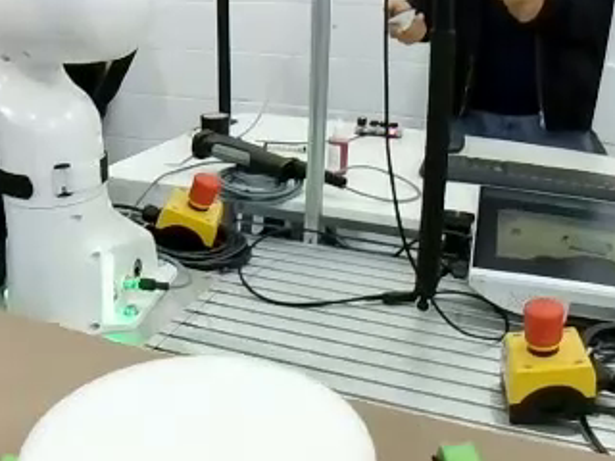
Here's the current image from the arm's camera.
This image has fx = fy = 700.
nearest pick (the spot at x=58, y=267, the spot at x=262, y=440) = spot at x=262, y=440
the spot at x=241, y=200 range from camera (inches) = 39
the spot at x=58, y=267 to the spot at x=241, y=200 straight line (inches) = 15
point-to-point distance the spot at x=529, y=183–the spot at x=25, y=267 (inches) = 31
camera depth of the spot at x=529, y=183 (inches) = 43
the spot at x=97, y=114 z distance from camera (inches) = 27
